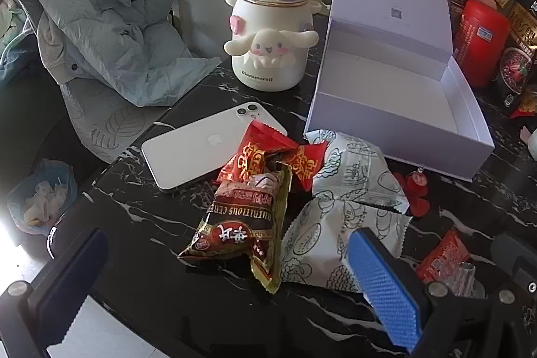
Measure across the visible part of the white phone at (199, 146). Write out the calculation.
Physical size: about 14.5 cm
Endpoints: (149, 168), (272, 117)
Apparent size = sqrt((272 - 149)^2 + (168 - 117)^2) = 133 px
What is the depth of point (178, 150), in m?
0.287
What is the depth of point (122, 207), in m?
0.250
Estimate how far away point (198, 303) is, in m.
0.191
